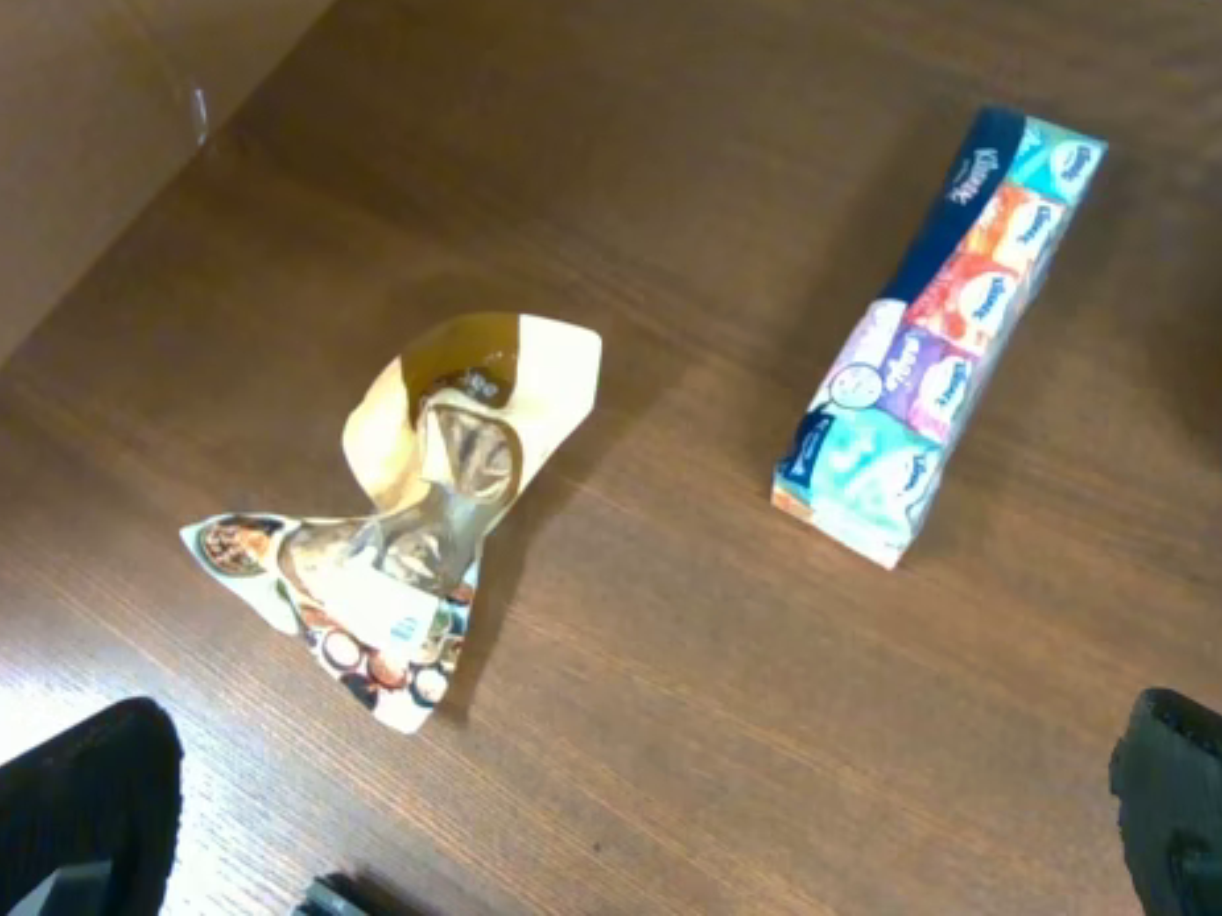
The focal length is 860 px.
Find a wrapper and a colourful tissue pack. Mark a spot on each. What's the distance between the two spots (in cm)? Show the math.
Wrapper: at (360, 582), depth ≈ 40.8 cm
Colourful tissue pack: at (859, 471), depth ≈ 40.0 cm
Difference in the image plane ≈ 24.2 cm
Depth difference = 40.8 - 40.0 = 0.8 cm
Straight-line distance = √(difference in the image plane² + depth difference²) = √(24.2² + 0.8²) = 24.2 cm
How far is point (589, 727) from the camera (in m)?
0.421
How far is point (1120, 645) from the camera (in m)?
0.424
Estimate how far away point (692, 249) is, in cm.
52.6
